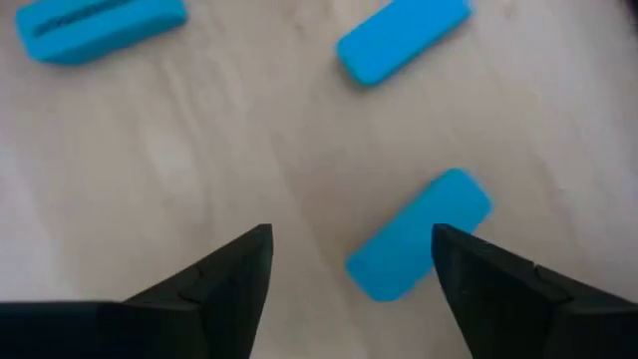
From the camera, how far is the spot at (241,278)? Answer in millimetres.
It's roughly 77 mm from the lens.
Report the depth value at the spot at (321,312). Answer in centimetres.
Roughly 12.9 cm.
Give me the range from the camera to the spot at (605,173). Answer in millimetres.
133 mm or so.
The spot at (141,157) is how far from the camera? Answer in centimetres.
13.0 cm.
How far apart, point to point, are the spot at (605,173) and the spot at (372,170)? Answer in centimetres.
Approximately 9.7 cm.
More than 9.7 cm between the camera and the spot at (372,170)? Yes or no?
yes
